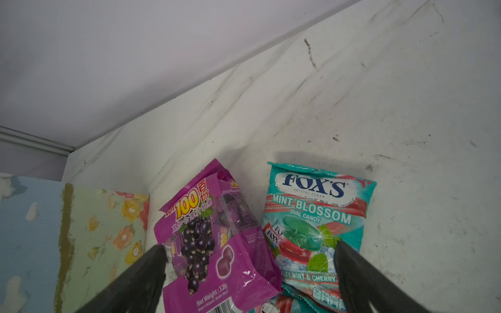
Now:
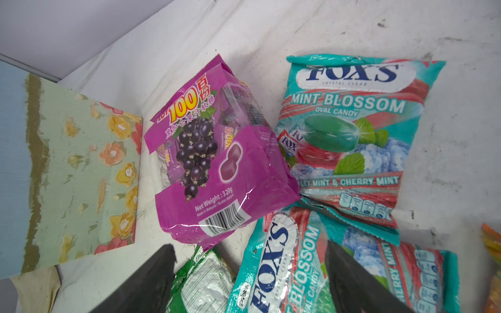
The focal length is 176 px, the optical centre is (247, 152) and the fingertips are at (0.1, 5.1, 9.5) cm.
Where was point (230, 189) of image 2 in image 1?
[225, 285]
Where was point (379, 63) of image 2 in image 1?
[333, 177]
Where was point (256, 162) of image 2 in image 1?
[244, 266]
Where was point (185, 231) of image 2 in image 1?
out of view
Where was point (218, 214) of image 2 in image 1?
[216, 308]
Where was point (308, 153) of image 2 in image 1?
[287, 247]
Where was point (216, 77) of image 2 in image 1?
[213, 186]
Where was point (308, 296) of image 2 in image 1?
out of view
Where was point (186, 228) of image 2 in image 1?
out of view
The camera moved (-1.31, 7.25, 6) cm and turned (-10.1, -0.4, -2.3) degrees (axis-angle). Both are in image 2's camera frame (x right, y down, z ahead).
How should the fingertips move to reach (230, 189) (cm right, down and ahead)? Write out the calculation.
Same point in image 1: (225, 285)
Lens distortion: small, but non-square pixels can throw off triangulation
Depth by eye ≈ 16.4 cm
Right of the camera ≈ -1.5 cm
Down from the camera ≈ 3.2 cm
Offset = (right, down, depth) - fingertips = (-1.5, 3.2, 16.4) - (0.1, 5.1, 9.5) = (-1.6, -1.9, 6.9) cm
Between the fingers? no
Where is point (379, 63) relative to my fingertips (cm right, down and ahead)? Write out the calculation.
Same point in image 1: (333, 177)
Lens distortion: small, but non-square pixels can throw off triangulation
Depth by eye ≈ 16.1 cm
Right of the camera ≈ 12.2 cm
Down from the camera ≈ -7.7 cm
Offset = (right, down, depth) - fingertips = (12.2, -7.7, 16.1) - (0.1, 5.1, 9.5) = (12.1, -12.8, 6.6) cm
Between the fingers? no
